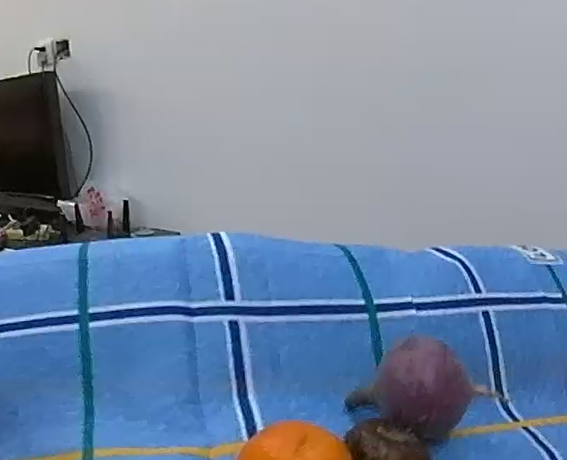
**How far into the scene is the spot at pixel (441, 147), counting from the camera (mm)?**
Its depth is about 1204 mm.

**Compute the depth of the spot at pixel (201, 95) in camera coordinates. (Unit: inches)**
Maybe 56.9 in.

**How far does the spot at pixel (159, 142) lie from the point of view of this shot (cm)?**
The spot at pixel (159, 142) sits about 154.6 cm away.

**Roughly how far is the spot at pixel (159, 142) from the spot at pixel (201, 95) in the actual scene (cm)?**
Estimated: 21.5 cm.

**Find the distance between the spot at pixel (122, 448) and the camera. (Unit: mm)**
The depth is 209 mm.

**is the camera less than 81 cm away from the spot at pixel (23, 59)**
no

